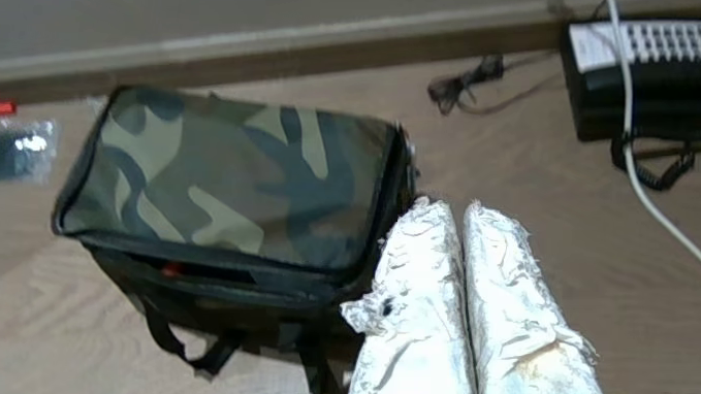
I want to know how far the spot at pixel (666,292) is from the camera.
[1] 28.1 inches
[2] 19.4 inches
[1]

I'd like the distance from the camera to the spot at pixel (34,186).
[1] 21.2 inches
[2] 37.0 inches
[3] 12.1 inches
[4] 6.9 inches
[2]

Any idea how far the spot at pixel (638,232) is from the spot at pixel (470,19)?
[1] 27.3 inches
[2] 53.7 inches
[3] 13.8 inches
[4] 7.0 inches
[3]

